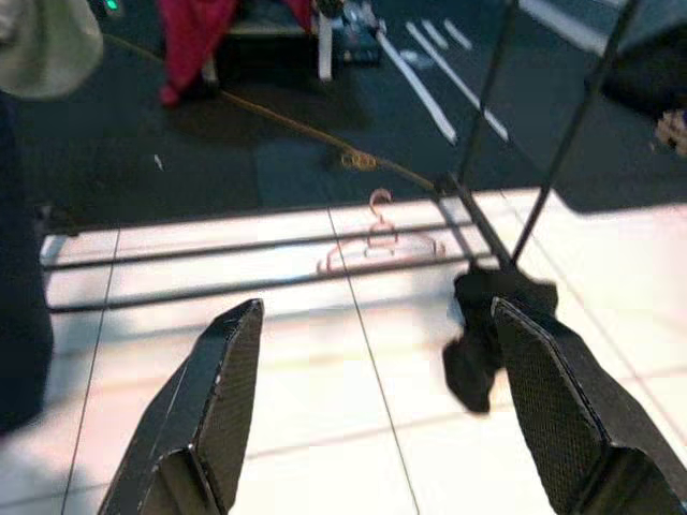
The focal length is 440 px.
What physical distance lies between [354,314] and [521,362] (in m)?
0.863

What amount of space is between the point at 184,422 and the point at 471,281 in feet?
2.929

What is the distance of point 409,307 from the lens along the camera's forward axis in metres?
0.980

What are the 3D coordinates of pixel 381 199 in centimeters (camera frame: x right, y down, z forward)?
(9.8, -14.8, 118.9)

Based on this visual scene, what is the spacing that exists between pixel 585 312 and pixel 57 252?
4.035ft

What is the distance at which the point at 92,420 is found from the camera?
0.759m

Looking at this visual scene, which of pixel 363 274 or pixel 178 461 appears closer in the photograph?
pixel 178 461

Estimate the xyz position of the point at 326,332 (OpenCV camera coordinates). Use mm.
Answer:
(-41, 170, 920)

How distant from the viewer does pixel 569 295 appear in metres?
1.030

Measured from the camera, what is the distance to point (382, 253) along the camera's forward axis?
1064 millimetres

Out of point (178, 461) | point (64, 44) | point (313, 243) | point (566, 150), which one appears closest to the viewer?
point (178, 461)

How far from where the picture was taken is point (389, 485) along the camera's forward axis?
73.7 centimetres

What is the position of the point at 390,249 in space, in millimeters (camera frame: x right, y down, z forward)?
(110, -8, 1073)

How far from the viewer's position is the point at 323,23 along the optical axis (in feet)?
4.653

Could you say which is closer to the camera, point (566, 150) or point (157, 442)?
point (157, 442)

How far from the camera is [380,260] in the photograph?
1052 millimetres

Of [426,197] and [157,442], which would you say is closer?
[157,442]

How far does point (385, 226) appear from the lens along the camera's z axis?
112.0 cm

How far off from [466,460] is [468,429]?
5.7cm

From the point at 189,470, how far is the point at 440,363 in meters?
0.881

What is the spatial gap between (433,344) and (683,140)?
1.201 metres

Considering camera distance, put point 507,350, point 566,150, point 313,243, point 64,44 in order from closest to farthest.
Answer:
point 507,350 < point 64,44 < point 566,150 < point 313,243

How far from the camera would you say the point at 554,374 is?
3.25 inches
